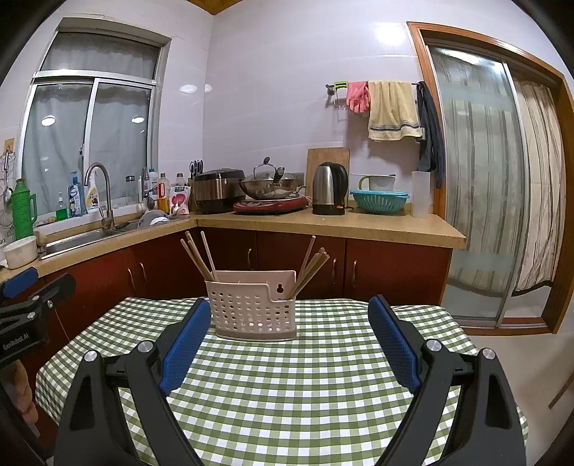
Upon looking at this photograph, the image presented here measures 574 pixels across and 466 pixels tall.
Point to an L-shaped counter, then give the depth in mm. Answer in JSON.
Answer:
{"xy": [323, 224], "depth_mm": 738}

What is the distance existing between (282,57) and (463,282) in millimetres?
2020

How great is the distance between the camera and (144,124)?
4.156 ft

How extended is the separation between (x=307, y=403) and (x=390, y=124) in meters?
1.201

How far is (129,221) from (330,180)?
1134 mm

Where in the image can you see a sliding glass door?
(484,179)

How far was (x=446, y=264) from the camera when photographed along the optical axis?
57.9 cm

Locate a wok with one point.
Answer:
(269, 186)

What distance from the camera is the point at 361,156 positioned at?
3.700ft

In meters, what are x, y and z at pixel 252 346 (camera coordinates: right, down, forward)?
(-0.077, 0.223, 0.428)

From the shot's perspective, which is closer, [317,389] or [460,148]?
[317,389]

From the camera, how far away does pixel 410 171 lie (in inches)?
40.14

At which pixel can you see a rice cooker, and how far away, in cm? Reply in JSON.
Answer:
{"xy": [215, 190], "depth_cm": 109.6}

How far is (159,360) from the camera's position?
0.216ft

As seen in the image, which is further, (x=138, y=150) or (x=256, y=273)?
(x=138, y=150)

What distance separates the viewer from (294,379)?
1.100ft

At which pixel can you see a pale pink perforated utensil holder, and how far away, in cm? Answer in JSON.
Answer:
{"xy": [252, 310], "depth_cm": 42.4}

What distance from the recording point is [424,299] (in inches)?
25.06

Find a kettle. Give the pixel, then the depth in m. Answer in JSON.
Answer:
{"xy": [329, 194], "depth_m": 0.910}

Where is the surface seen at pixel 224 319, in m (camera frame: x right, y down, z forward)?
(-0.138, 0.167, 0.439)

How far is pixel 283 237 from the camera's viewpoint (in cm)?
82.1

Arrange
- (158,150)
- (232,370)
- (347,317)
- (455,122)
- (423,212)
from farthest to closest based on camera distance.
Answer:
(158,150) → (455,122) → (423,212) → (347,317) → (232,370)

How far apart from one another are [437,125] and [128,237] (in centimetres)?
147.9
